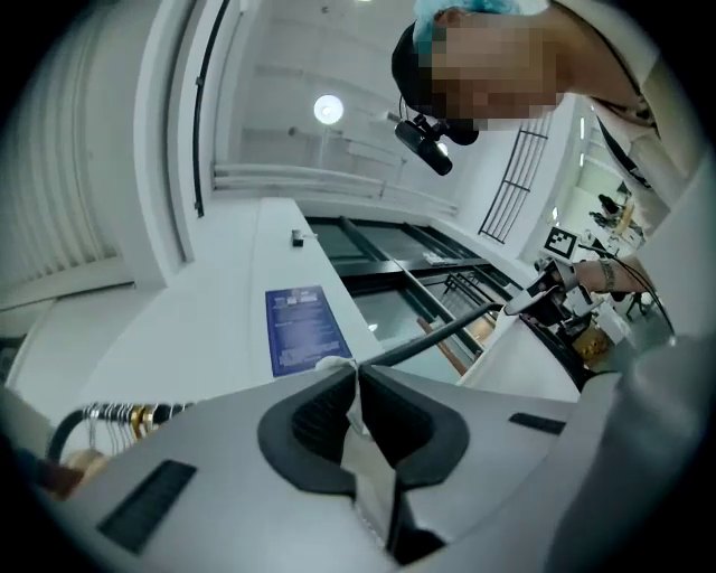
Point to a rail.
(448, 330)
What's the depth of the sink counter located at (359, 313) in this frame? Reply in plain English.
There isn't a sink counter in this view.
